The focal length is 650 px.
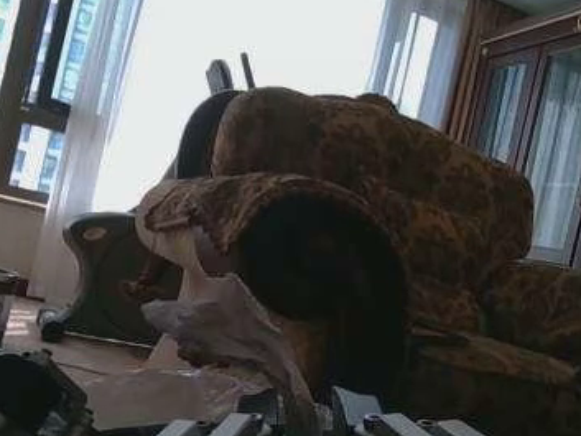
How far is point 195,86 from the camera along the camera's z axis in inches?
134.47

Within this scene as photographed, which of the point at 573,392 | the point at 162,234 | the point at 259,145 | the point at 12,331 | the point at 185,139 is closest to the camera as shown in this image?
the point at 573,392

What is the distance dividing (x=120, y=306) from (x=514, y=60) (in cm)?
252.8

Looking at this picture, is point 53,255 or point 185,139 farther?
point 53,255

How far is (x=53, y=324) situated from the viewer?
2.360 metres

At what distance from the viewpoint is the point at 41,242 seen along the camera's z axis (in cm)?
313.5

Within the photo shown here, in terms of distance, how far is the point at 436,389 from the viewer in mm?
1022

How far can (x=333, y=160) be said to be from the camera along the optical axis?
5.294 feet

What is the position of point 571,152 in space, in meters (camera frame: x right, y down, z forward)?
(1.353, -0.314, 3.141)

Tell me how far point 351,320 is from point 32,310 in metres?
2.252

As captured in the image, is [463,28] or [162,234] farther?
[463,28]

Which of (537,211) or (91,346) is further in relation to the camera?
(537,211)

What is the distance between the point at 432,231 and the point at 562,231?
1734 millimetres

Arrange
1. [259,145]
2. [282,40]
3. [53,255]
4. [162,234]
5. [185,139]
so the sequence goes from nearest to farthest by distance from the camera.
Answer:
[162,234] → [259,145] → [185,139] → [53,255] → [282,40]

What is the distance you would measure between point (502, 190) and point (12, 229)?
7.808 ft

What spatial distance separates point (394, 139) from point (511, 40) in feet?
7.473

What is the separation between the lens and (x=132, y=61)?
329.2 cm

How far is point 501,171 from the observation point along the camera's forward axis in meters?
1.870

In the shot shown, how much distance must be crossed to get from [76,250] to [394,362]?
176.9cm

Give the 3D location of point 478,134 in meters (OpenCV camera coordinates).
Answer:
(1.100, -0.490, 3.841)

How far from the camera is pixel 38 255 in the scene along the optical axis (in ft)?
10.300

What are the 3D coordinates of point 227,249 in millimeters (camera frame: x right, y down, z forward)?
(-90, 45, 919)

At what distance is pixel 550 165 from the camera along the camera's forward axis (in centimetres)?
325.1
